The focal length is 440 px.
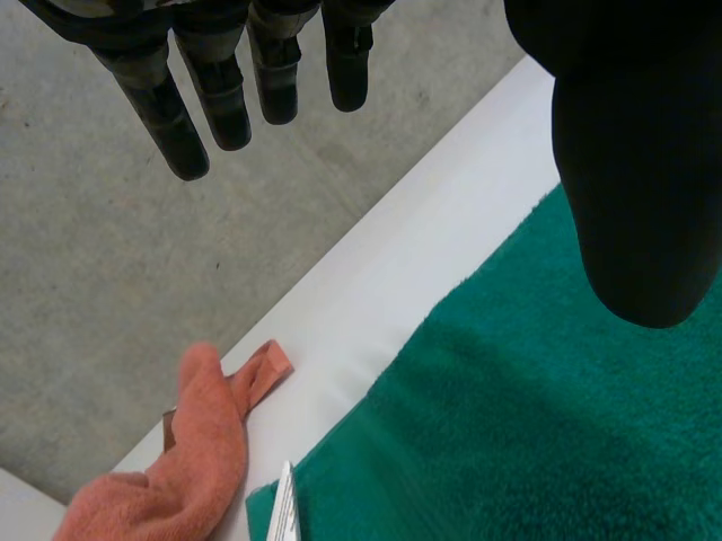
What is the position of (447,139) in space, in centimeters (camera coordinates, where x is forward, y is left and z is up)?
(71.7, -13.8, 21.9)

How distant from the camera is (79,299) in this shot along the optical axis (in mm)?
564

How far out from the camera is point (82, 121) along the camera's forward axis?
545mm

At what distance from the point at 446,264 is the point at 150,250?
0.414 meters

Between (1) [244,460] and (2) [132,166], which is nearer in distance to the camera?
(1) [244,460]

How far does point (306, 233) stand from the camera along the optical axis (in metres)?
0.672

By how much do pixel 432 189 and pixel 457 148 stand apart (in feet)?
0.379

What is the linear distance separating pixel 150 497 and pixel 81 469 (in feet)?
1.346

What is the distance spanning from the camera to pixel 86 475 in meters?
0.588

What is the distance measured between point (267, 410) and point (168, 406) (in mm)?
302

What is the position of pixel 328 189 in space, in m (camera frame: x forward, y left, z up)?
(0.679, 0.051, 0.129)

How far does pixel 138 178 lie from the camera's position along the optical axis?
576mm

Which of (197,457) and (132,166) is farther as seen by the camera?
(132,166)

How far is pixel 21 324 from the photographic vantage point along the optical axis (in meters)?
0.543

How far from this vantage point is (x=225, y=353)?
64.1 centimetres

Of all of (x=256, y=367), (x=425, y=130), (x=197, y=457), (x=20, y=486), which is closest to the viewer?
(x=197, y=457)

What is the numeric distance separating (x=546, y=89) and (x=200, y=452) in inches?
21.82

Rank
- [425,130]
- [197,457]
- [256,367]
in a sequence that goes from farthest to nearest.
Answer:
[425,130] > [256,367] > [197,457]

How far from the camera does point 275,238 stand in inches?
25.76

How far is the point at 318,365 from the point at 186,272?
310mm

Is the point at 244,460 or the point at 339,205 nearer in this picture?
the point at 244,460

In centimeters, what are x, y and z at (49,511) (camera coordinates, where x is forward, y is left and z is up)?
(53.8, 38.3, -29.1)

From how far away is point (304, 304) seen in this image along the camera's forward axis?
1.840 feet
